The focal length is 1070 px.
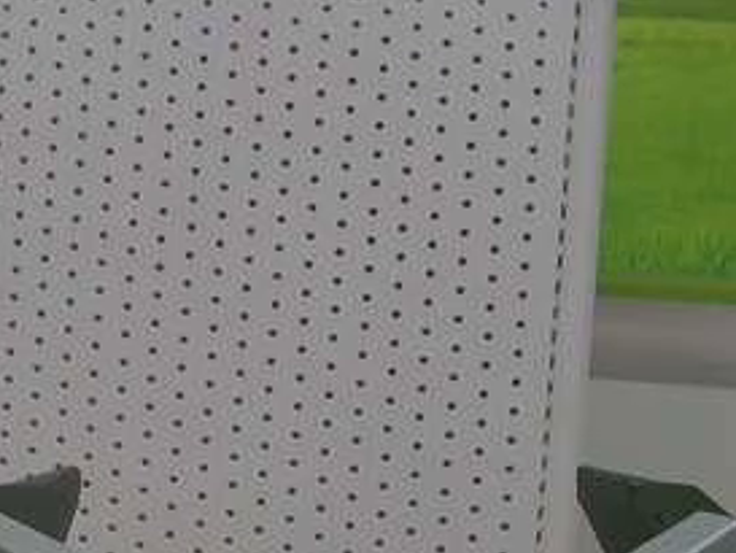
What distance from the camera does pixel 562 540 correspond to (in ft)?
1.990

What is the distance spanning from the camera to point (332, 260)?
0.591 meters

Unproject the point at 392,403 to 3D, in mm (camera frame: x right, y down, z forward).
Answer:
(12, 70, 593)

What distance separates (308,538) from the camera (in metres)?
0.597

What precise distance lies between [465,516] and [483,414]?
57 mm

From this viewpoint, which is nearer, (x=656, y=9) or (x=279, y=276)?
(x=279, y=276)

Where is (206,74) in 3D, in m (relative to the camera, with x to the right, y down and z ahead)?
(-0.092, -0.113, 0.589)

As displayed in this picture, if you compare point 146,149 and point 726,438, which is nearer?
point 146,149

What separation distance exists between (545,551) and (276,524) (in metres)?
0.150

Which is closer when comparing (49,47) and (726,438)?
(49,47)

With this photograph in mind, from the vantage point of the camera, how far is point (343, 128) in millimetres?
588

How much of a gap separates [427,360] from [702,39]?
65.4 cm

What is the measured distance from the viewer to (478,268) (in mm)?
589

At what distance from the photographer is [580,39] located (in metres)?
0.591

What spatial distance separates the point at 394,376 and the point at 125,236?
0.171 metres

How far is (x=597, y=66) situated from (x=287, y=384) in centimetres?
24.8

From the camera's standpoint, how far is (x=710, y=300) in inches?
43.57

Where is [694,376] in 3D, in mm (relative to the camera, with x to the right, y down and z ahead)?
(327, 101, 1111)

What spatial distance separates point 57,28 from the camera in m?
0.590

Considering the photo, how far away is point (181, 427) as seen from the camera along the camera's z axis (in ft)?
1.960

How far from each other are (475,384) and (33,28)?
320 millimetres
